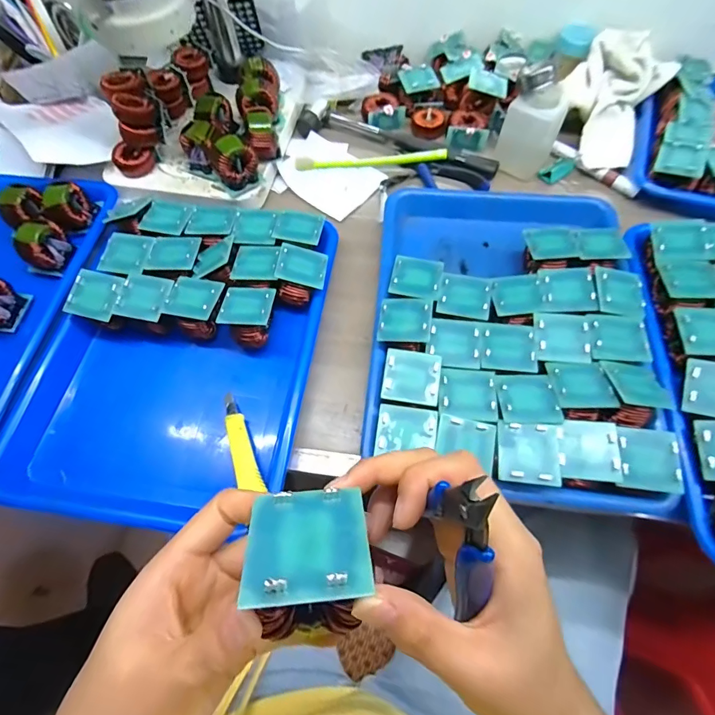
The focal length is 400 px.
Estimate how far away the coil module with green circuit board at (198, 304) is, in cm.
39.5
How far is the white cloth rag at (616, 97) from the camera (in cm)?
49.2
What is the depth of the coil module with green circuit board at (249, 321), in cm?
39.2
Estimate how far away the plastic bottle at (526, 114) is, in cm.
46.3
